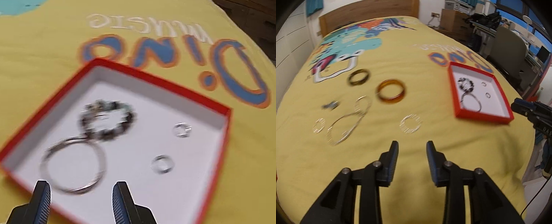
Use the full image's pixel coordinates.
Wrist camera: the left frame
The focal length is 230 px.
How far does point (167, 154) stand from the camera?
262 mm

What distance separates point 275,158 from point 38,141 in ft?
1.052

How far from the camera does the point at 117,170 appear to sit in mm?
241

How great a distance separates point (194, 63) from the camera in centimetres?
39.0

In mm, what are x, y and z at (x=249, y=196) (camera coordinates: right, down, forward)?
(137, 93, 233)

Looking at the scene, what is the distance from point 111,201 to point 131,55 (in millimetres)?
258

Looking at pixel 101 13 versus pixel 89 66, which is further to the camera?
pixel 101 13

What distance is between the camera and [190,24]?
53.3cm

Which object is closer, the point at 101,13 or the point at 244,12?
the point at 101,13

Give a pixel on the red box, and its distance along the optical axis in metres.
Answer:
(222, 143), 0.256 metres

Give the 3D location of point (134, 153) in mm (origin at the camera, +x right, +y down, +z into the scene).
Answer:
(-3, 47, 259)

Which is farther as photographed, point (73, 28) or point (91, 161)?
point (73, 28)

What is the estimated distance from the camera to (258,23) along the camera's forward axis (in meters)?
1.475

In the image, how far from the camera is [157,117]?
0.300 meters

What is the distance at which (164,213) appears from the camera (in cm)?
21.3

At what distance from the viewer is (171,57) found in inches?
15.43

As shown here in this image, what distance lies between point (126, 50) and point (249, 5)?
148.0 cm

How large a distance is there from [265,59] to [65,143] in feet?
1.677
